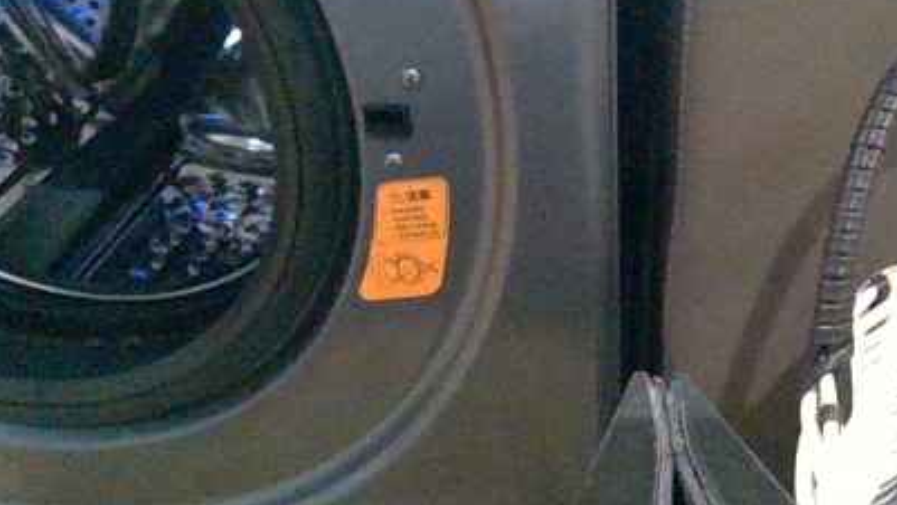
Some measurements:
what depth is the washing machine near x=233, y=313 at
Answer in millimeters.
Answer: 409 mm
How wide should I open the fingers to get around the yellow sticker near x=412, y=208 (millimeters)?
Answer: 30 mm
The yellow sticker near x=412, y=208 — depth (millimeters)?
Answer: 361 mm
